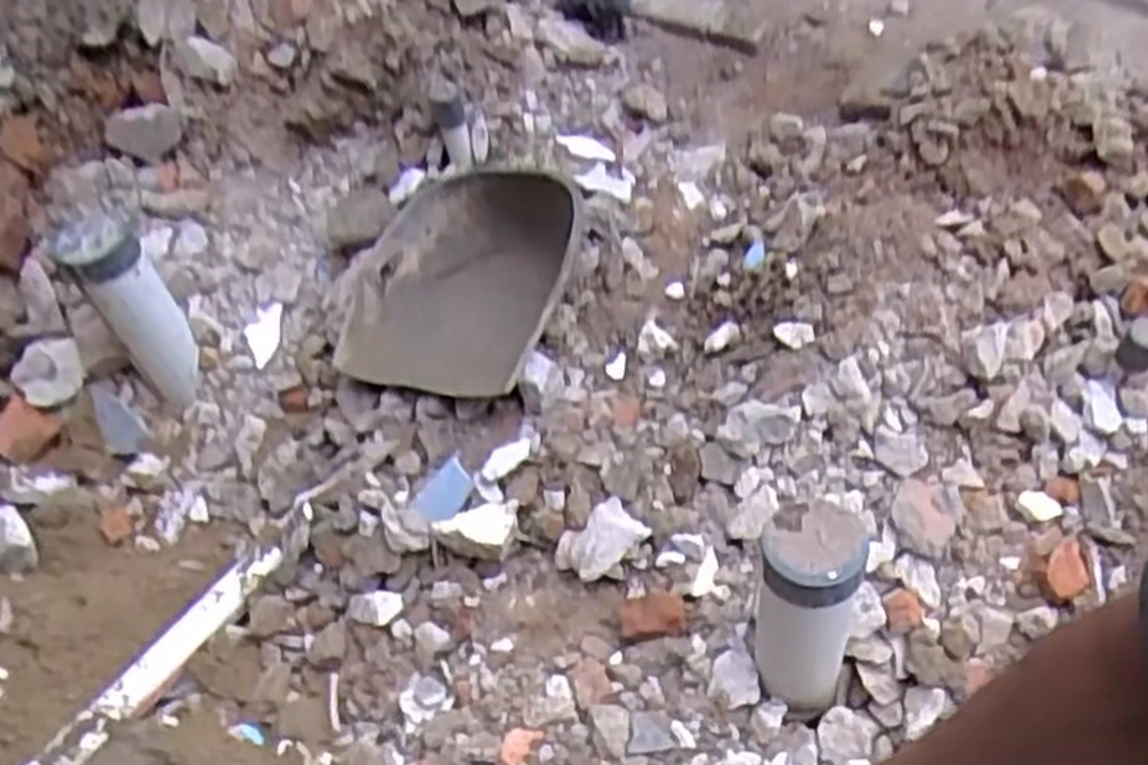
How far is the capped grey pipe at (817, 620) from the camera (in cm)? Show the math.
Endpoints: (824, 500), (793, 712)
Physical size ≈ 26.7 cm
Apparent size = √((824 - 793)² + (712 - 500)²) = 214 px
Focal length ≈ 990 px
Distance = focal length · physical size / apparent size = 990 · 26.7 / 214 = 123.5 cm
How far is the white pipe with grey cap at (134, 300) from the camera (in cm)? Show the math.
Endpoints: (66, 226), (195, 399)
Physical size ≈ 36.8 cm
Apparent size = √((195 - 66)² + (399 - 226)²) = 216 px
Distance = focal length · physical size / apparent size = 990 · 36.8 / 216 = 168.7 cm
